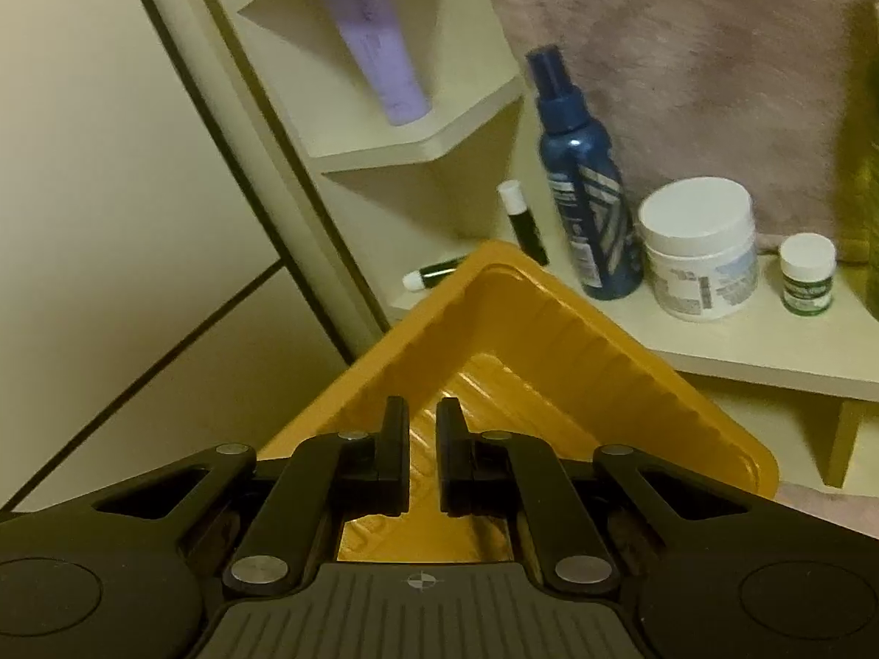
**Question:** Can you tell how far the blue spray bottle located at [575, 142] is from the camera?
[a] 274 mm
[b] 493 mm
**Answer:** a

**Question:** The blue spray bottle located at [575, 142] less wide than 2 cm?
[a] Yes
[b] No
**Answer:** b

